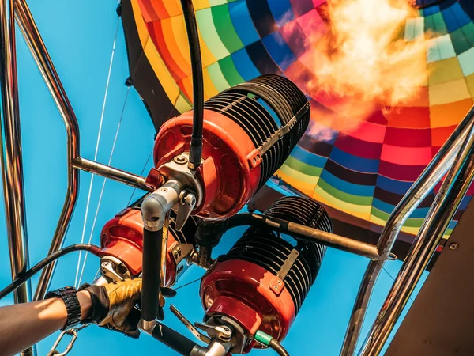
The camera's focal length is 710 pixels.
the yellow and black glove grip opening	12cm
more distant: the yellow and black glove or the metal bracket near (274,138)	the metal bracket
max dimension of the red burner housing near (217,162)	27cm
the chrome metal tubing near (305,234) grasp width	3cm
